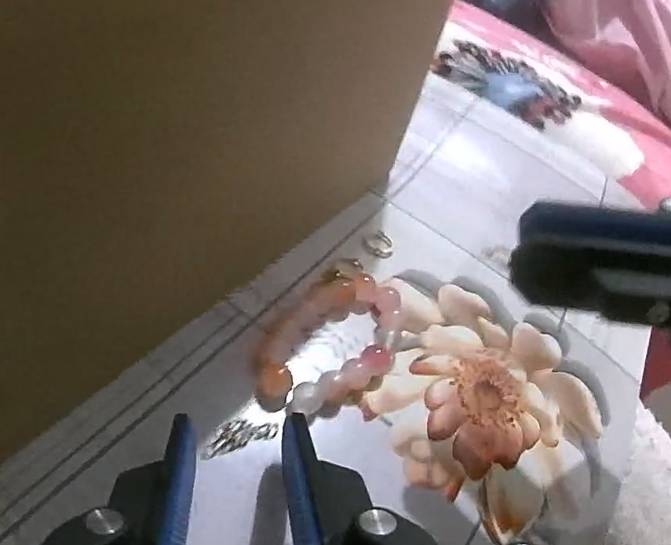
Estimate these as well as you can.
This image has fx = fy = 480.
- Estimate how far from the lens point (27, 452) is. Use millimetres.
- 107 millimetres.
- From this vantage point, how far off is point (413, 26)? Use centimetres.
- 15 centimetres.
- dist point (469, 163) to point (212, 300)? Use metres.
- 0.18 metres.
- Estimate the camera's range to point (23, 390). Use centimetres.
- 9 centimetres.
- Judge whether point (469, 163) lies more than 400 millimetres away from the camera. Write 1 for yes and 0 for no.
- 0
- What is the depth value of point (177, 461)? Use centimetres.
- 9 centimetres.
